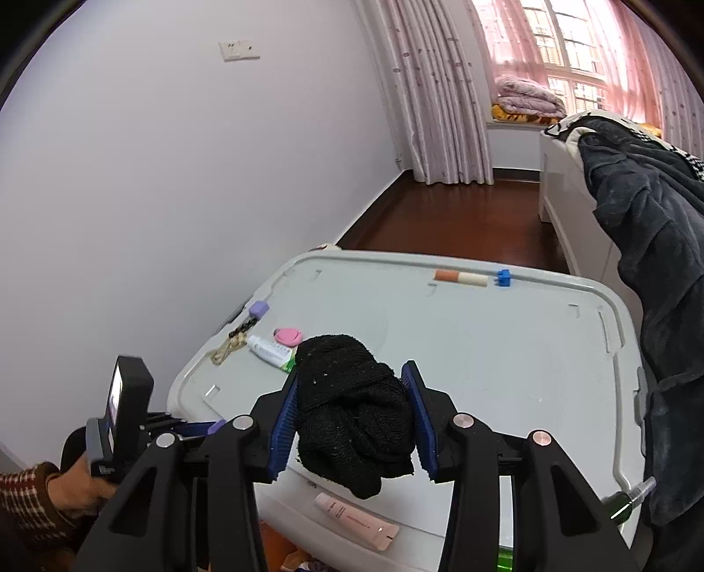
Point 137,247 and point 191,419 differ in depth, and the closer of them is point 191,419.
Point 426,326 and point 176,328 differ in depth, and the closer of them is point 426,326.
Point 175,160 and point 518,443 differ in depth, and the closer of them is point 518,443.
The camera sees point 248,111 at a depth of 0.65 m.
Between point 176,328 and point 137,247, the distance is 0.23 m.
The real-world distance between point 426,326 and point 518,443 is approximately 0.29 m.
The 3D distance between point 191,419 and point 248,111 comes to 0.86 m.
